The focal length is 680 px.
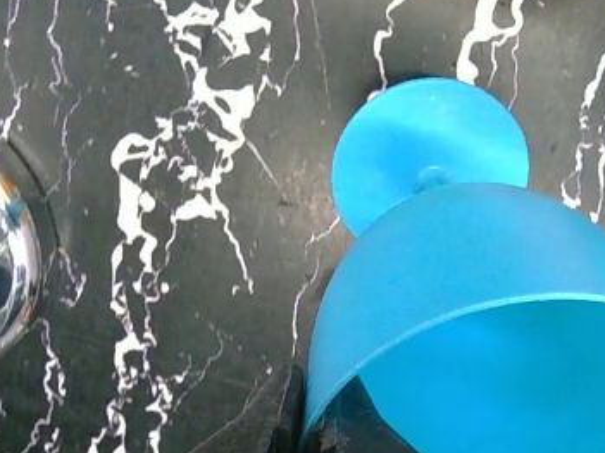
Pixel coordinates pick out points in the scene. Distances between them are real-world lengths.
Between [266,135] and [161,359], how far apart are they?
130 mm

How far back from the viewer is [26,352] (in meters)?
0.359

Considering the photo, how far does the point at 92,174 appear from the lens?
323 mm

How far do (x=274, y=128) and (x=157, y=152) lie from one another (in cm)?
5.5

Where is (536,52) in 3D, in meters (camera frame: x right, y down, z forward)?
(0.095, -0.070, 0.278)

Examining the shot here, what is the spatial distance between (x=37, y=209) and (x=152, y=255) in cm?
5.7

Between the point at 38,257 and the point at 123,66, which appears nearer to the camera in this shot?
the point at 123,66

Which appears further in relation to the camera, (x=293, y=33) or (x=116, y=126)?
(x=116, y=126)

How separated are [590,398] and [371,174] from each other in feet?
0.413

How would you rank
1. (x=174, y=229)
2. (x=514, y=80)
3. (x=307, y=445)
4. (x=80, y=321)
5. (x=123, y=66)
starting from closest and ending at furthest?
(x=307, y=445) → (x=514, y=80) → (x=123, y=66) → (x=174, y=229) → (x=80, y=321)

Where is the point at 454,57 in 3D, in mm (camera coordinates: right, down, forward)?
(63, -69, 283)

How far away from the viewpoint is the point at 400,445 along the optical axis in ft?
0.303

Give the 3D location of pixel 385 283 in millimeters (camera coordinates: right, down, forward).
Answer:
(16, 11, 129)

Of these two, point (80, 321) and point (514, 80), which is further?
point (80, 321)

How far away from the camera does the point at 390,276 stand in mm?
131

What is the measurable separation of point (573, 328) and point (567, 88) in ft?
0.471

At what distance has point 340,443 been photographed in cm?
9.2

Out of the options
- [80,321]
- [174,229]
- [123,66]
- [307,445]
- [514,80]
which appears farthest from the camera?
[80,321]

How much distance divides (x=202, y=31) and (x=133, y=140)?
5.8 cm

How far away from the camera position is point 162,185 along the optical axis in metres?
0.319

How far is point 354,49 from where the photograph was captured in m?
0.289

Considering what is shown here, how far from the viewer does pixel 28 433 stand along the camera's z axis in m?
0.377

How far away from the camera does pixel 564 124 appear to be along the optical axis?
0.934 feet
